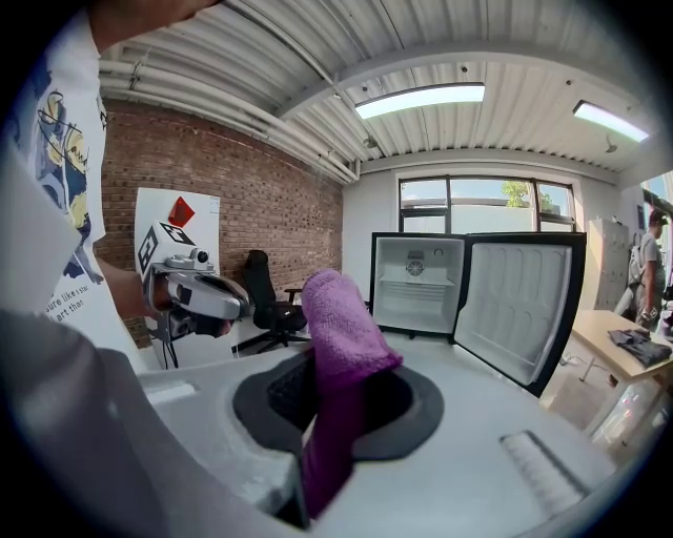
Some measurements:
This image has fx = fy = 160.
[request] How far is point <393, 245> from me, looking through this camera, in m?
[reply] 0.83
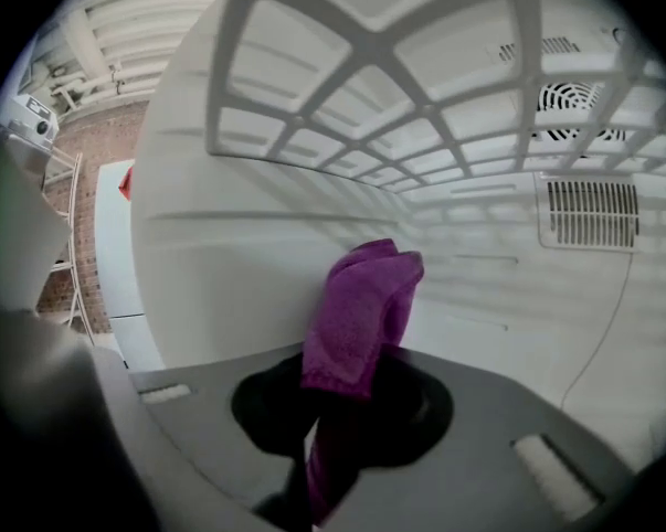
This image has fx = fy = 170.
[request] How far is point <236, 206> from me, looking through this camera, in m?
[reply] 0.07
